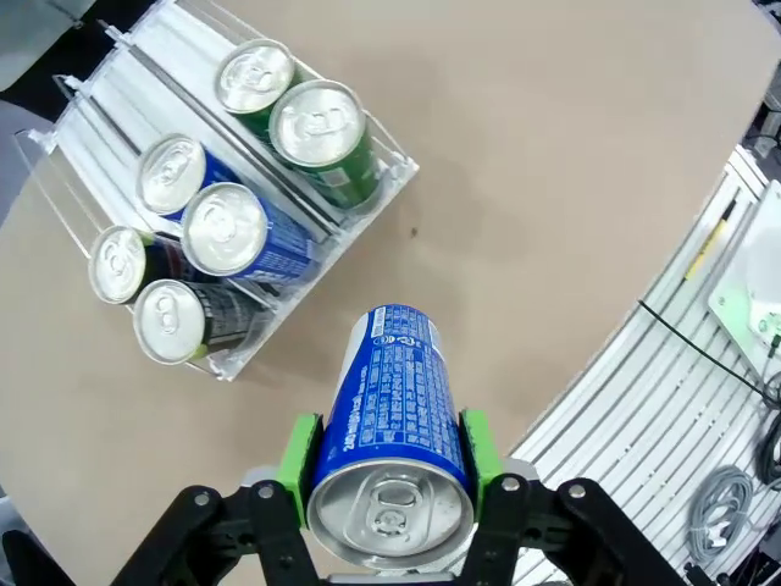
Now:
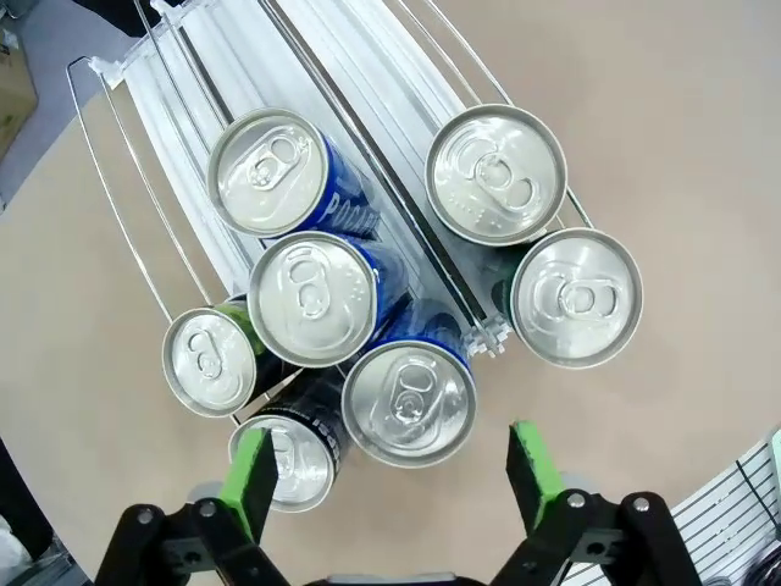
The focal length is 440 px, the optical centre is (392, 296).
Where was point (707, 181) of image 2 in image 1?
[500, 73]
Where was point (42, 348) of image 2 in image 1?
[21, 377]
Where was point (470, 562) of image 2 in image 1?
hidden
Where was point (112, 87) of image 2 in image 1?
[50, 152]
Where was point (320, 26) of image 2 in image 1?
[185, 66]
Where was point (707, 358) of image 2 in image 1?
[556, 209]
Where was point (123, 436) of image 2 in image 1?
[93, 430]
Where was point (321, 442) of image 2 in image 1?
[192, 293]
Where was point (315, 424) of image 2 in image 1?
[189, 284]
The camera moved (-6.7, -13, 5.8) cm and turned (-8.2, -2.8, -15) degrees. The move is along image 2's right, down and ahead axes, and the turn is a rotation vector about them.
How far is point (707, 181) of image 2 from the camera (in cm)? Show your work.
In image 1: (500, 73)
Lens distortion: too large to triangulate
Depth by eye ≈ 26.4 cm
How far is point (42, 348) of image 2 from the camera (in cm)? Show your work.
In image 1: (21, 377)
Lens distortion: too large to triangulate
Depth by eye ≈ 35.3 cm
